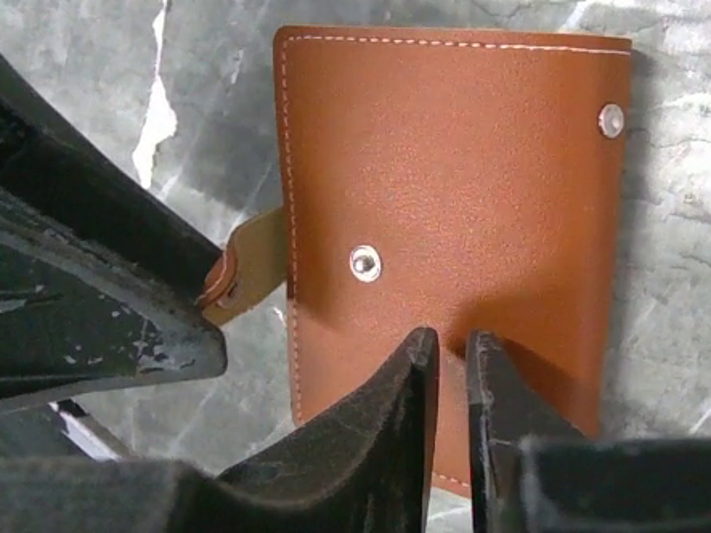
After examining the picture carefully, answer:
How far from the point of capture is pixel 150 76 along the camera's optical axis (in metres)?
0.237

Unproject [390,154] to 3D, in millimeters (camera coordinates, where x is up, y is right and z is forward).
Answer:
(24, 8, 153)

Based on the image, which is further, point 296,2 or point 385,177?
point 296,2

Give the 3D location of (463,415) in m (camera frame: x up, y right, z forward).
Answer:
(-0.033, 0.024, 0.155)

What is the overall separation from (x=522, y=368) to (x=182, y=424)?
0.504 ft

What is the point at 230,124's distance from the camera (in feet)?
0.709

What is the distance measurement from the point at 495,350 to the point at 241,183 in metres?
0.117

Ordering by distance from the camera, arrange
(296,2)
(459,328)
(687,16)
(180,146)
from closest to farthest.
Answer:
(687,16)
(459,328)
(296,2)
(180,146)

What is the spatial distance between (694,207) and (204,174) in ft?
0.493

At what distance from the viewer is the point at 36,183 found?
0.548 ft

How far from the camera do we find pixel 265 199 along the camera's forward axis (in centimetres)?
21.2

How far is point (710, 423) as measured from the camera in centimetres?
13.6

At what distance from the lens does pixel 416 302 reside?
0.513 ft

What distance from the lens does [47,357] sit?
156 mm

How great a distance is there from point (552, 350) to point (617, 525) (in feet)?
0.372

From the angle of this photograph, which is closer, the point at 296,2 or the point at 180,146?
the point at 296,2

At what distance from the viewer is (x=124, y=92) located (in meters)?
0.247

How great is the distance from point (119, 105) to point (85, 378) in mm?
122

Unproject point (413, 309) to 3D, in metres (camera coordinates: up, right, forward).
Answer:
(-0.010, 0.013, 0.157)

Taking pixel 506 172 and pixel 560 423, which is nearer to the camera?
pixel 560 423

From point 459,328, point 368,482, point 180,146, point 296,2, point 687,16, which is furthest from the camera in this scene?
point 180,146

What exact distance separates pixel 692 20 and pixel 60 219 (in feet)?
0.468

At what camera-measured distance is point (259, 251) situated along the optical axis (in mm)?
174
